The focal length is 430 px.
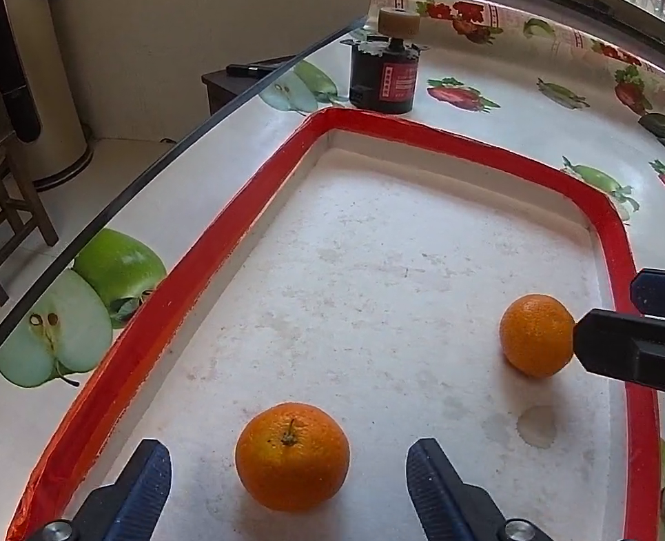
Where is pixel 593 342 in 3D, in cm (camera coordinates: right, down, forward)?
(8.0, 1.8, 11.0)

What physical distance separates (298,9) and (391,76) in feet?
3.956

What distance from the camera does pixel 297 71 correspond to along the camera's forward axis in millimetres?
345

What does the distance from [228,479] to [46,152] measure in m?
1.917

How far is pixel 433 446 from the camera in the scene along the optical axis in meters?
0.106

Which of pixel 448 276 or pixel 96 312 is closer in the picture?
pixel 96 312

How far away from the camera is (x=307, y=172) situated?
0.265 meters

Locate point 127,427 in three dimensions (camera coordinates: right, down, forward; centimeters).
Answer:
(-7.7, 5.8, 13.9)

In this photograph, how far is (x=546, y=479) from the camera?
139mm

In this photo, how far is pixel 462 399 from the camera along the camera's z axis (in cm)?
16.3

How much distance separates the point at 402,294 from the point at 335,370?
53mm

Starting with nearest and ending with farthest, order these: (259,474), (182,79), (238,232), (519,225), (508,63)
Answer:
(259,474) → (238,232) → (519,225) → (508,63) → (182,79)

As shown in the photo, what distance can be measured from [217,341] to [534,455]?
0.466 feet

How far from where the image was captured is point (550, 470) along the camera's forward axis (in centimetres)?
14.2

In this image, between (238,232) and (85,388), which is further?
(238,232)

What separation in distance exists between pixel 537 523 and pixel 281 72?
1.197 feet

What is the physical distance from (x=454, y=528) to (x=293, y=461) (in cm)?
5.3

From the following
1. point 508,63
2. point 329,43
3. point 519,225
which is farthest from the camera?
point 508,63

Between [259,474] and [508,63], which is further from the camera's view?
[508,63]

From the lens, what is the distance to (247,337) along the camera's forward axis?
0.177 meters

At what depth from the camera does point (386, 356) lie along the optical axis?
6.88 inches

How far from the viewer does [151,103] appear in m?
1.672

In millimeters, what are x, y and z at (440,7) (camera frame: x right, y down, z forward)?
(148, -347, 467)
